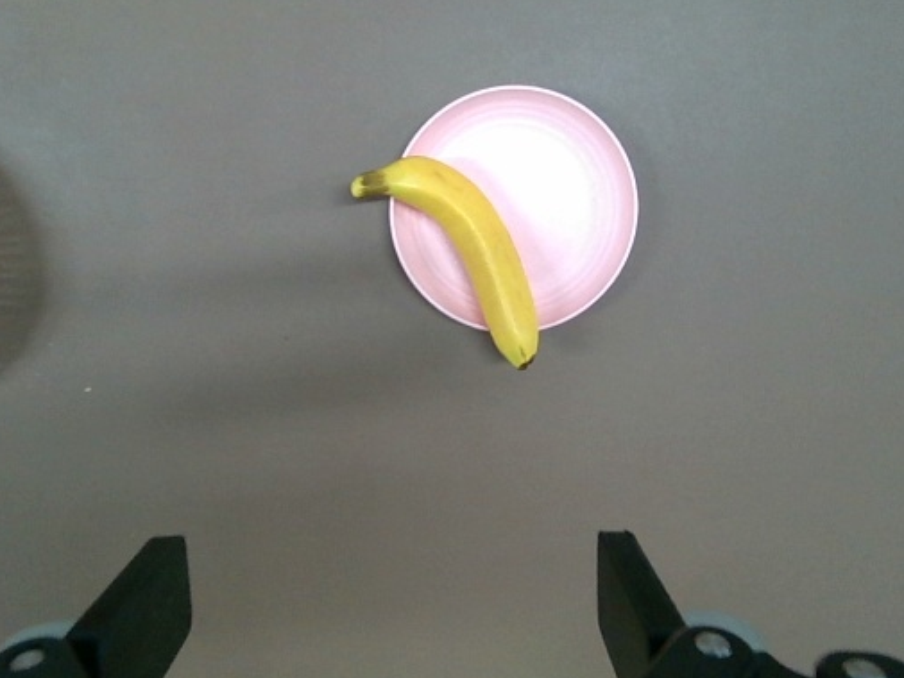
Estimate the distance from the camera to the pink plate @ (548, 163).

approx. 55.8 centimeters

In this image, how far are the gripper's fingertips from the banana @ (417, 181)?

approx. 39.2 centimeters

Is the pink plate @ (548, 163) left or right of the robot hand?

right

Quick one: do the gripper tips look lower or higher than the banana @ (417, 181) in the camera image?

lower

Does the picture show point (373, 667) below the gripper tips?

yes

